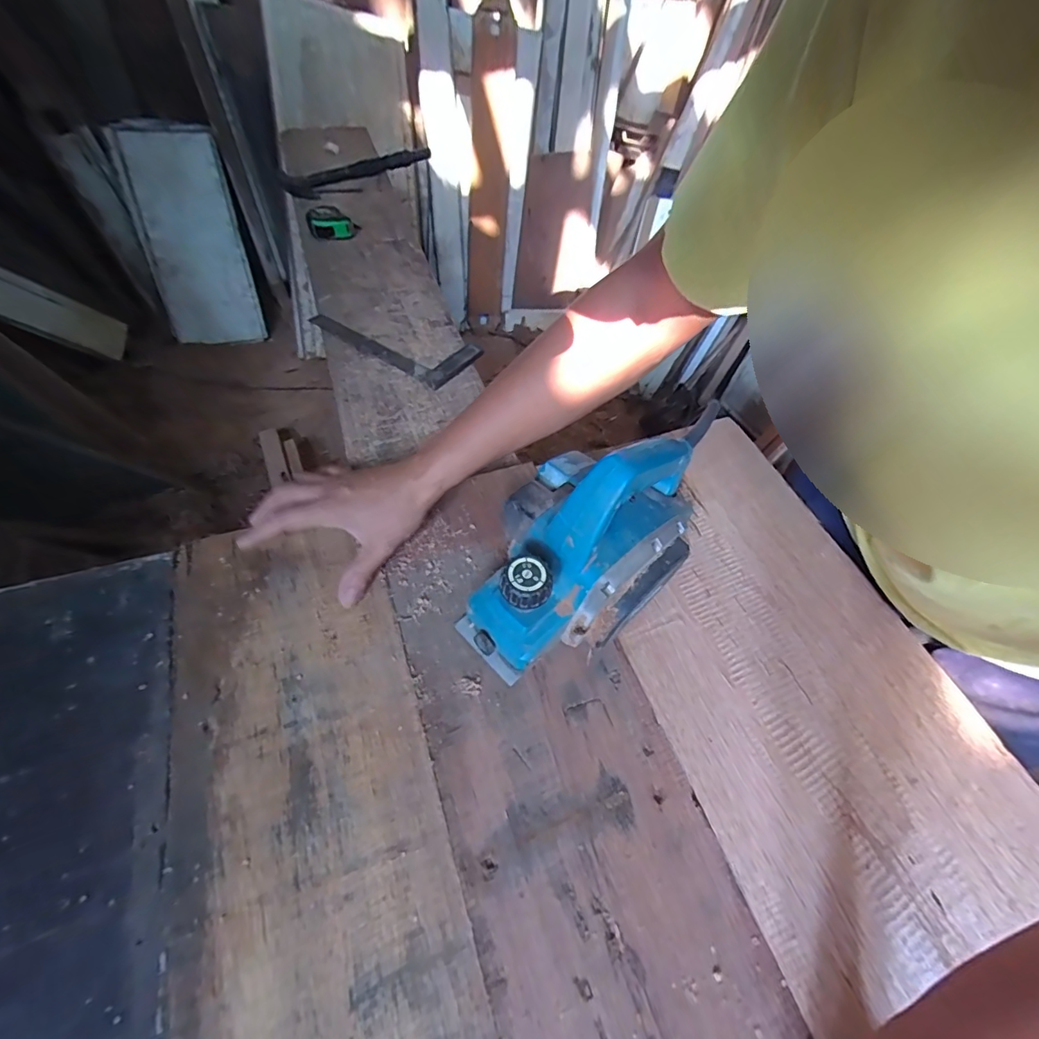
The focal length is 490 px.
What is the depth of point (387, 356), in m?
0.735
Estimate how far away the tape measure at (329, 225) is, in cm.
89.6
